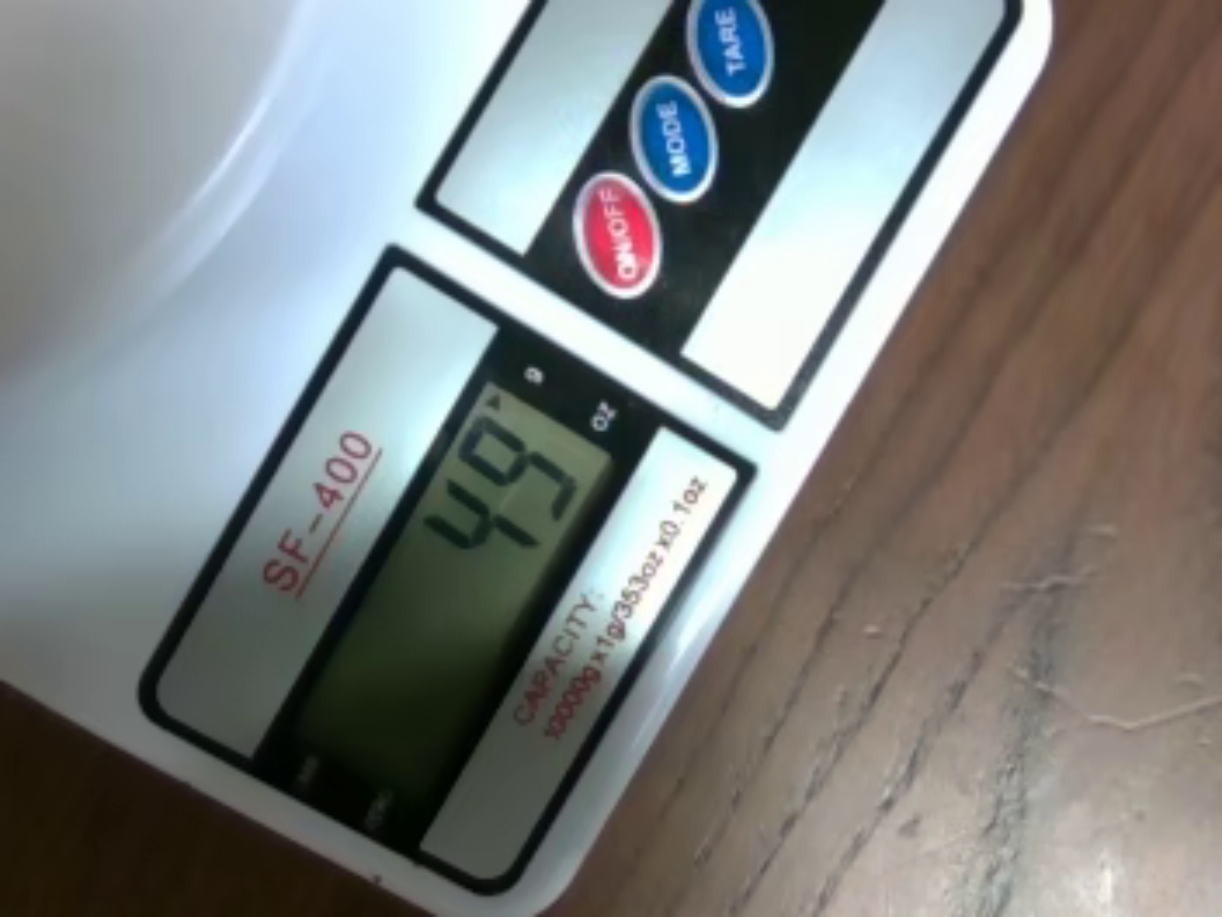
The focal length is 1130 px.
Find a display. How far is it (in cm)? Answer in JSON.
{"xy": [421, 665], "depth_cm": 14.8}
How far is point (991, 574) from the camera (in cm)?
16.7
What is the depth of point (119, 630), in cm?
14.4
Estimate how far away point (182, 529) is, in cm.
14.4
